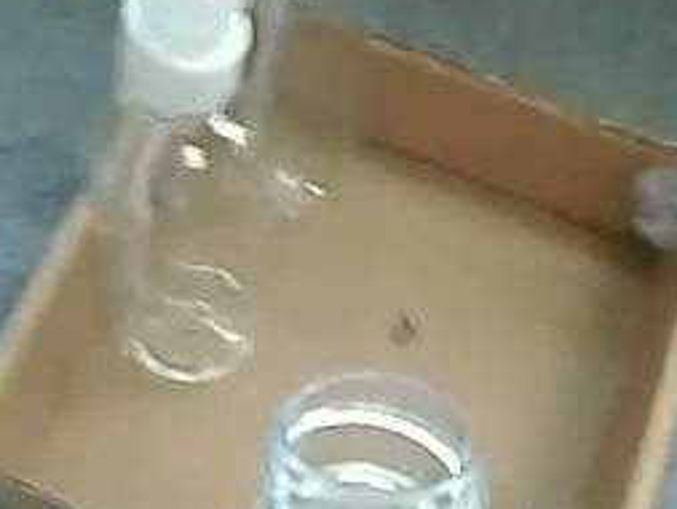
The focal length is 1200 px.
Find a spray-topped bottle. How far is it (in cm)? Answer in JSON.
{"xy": [177, 191], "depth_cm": 26.2}
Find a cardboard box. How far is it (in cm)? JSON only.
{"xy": [477, 258], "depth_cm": 34.9}
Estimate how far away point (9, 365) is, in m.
0.28
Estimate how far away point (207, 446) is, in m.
0.31
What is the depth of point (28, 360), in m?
0.28
